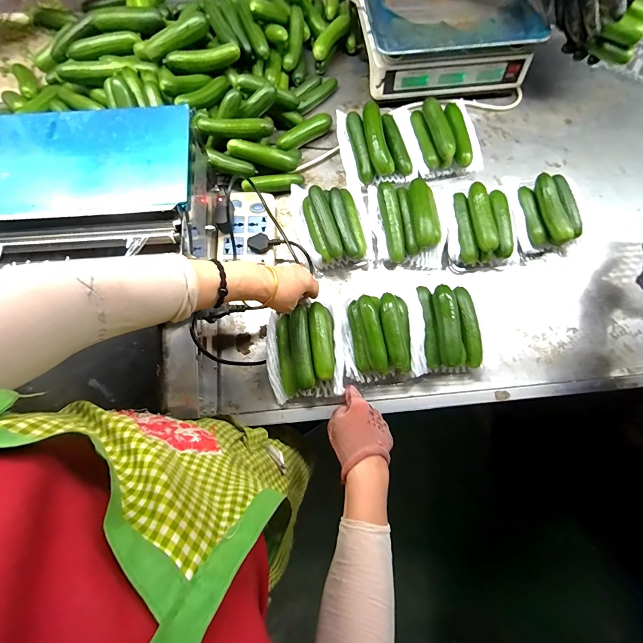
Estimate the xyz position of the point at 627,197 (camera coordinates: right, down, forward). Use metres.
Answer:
(0.623, -0.252, 0.677)

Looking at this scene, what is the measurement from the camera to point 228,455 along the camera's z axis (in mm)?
357

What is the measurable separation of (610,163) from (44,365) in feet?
3.372

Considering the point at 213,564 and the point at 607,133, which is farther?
the point at 607,133

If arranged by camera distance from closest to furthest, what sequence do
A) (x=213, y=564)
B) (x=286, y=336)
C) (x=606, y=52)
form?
1. (x=213, y=564)
2. (x=286, y=336)
3. (x=606, y=52)

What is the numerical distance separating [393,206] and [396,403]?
340mm

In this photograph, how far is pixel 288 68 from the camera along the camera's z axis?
2.226ft

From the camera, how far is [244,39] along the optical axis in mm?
663

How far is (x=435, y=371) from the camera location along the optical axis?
1.792ft

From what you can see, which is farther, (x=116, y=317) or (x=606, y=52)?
(x=606, y=52)

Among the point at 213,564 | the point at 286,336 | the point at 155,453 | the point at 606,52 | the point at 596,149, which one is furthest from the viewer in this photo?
the point at 596,149

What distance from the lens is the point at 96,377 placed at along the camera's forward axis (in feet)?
1.392

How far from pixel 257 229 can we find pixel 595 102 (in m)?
0.839

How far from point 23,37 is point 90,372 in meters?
0.847

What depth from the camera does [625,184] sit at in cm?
69.0

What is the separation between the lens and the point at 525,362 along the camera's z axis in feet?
1.883

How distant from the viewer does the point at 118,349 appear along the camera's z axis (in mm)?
432

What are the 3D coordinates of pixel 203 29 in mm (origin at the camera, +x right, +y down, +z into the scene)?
(-205, -507, 577)

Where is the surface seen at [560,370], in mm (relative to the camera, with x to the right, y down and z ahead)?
(404, 83, 563)

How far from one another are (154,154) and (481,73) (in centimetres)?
64.5

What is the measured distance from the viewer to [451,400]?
52.9 cm

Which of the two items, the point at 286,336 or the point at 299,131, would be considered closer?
the point at 286,336

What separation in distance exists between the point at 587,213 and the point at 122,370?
2.736 ft
